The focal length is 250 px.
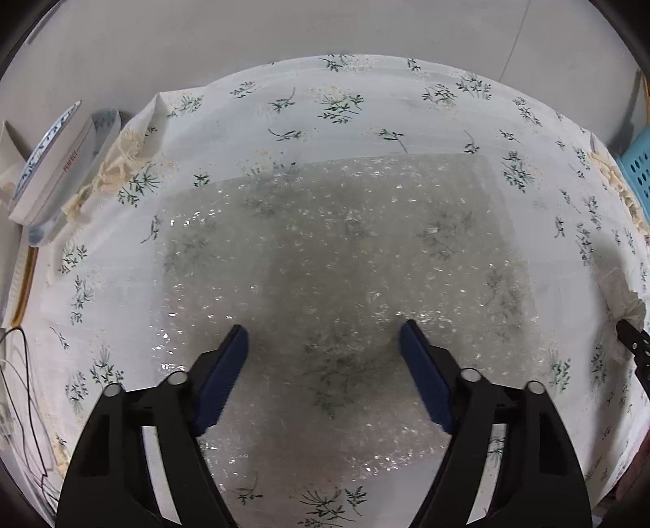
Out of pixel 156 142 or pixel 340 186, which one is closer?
pixel 340 186

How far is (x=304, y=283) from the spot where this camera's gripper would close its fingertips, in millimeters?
28

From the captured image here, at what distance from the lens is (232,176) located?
0.518 feet

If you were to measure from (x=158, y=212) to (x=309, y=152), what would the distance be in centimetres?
11.9

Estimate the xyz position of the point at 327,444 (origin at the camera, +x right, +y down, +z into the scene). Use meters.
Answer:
(0.002, 0.091, 0.105)

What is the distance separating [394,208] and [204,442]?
179 millimetres

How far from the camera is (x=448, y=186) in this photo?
147 millimetres

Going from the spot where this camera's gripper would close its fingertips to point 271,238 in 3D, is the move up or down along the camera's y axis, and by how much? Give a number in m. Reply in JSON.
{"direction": "up", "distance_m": 0.051}

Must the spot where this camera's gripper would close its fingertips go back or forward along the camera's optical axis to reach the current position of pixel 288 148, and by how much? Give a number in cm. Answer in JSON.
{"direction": "forward", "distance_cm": 3.2}

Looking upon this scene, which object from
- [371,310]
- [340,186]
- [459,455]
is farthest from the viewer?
[340,186]

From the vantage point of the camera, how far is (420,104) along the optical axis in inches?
6.91

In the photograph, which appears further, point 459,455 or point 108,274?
point 108,274

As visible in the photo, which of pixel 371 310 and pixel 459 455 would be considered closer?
pixel 459 455

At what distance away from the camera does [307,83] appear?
0.612ft

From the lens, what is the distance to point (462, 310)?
0.122 m

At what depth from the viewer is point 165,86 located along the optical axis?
0.188m

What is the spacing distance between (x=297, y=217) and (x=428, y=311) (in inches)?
3.56

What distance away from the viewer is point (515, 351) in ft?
0.364

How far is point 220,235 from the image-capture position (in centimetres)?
14.4

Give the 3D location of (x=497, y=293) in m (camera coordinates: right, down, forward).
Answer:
(0.105, 0.015, 0.123)

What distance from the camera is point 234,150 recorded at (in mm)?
166

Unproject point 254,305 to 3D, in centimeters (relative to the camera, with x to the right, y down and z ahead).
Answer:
(-3.7, 2.0, 13.0)

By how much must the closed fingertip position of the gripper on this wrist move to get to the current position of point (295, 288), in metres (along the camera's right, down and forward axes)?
(-0.014, -0.024, 0.000)

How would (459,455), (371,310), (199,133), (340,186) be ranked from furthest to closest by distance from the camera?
(199,133) → (340,186) → (371,310) → (459,455)

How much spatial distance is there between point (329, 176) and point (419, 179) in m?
0.059

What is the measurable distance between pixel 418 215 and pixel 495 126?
0.150 metres

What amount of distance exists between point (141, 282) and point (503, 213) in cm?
25.4
